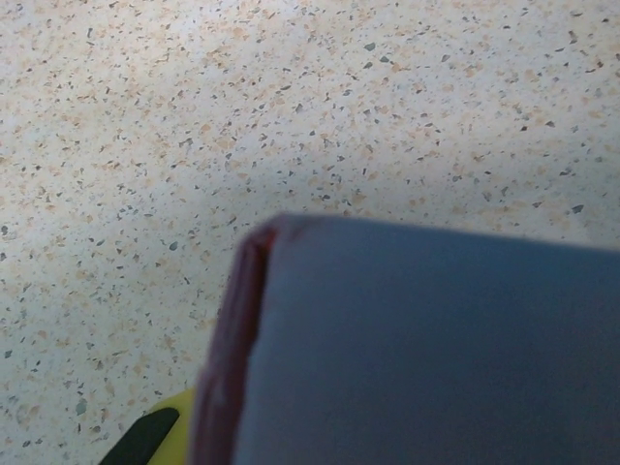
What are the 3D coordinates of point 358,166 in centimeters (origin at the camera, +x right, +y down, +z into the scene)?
(1.8, -2.4, 13.6)

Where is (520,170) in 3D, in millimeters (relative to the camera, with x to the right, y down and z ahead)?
(70, -20, 125)

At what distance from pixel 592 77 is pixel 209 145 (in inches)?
5.57

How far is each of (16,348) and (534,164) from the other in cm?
19.7

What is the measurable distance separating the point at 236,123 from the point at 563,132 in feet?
0.388

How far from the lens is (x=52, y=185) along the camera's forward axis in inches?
6.30

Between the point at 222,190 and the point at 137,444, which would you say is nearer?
the point at 137,444

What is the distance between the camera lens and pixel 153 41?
0.174 m

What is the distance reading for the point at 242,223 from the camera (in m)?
0.138

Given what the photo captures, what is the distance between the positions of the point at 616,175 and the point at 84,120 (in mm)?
207

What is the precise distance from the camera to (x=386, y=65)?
147 millimetres

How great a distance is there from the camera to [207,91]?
0.159 m

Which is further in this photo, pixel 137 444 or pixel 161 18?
pixel 161 18

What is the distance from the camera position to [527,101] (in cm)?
13.2

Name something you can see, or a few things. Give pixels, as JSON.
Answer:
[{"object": "shaded box wall", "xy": [426, 350]}]

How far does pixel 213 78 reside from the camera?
0.528ft

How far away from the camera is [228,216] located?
14.0 cm

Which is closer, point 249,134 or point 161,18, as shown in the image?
point 249,134
